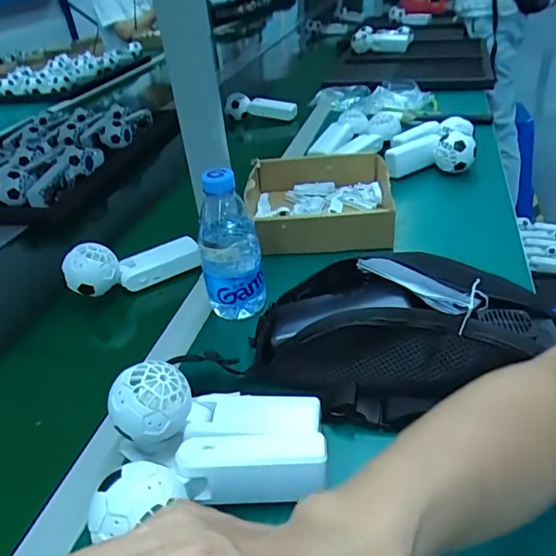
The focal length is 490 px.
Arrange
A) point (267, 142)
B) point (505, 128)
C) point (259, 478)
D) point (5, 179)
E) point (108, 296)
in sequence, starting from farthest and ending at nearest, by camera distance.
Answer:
point (505, 128) > point (267, 142) > point (5, 179) > point (108, 296) > point (259, 478)

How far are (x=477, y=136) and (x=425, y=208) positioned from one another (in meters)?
0.15

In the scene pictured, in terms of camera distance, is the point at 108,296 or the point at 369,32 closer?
the point at 108,296

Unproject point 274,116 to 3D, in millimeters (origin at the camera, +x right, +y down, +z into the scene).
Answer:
(-8, -379, 1149)

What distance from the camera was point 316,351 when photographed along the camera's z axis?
1.390 feet

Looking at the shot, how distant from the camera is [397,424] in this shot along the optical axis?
0.40 meters

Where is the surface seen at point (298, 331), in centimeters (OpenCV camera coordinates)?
(1.8, 4.7, 42.9)

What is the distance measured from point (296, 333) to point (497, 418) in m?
0.20

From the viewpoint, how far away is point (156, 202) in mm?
1215

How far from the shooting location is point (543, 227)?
5.280ft

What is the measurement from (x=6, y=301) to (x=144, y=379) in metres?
0.67

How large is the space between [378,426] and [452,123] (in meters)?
0.61

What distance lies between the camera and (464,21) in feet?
6.12

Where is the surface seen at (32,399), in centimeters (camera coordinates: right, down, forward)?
(-28.1, 13.9, 55.8)

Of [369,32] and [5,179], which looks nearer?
[5,179]

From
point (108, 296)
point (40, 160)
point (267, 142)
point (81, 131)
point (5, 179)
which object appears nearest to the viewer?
point (108, 296)

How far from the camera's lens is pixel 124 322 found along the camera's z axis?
2.040 ft

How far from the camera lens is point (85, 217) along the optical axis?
3.039 ft

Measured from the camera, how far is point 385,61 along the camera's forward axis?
1.61m

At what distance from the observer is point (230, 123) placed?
3.895 ft

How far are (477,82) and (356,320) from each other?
1.08 metres

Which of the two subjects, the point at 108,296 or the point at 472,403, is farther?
the point at 108,296

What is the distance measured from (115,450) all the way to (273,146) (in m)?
0.93
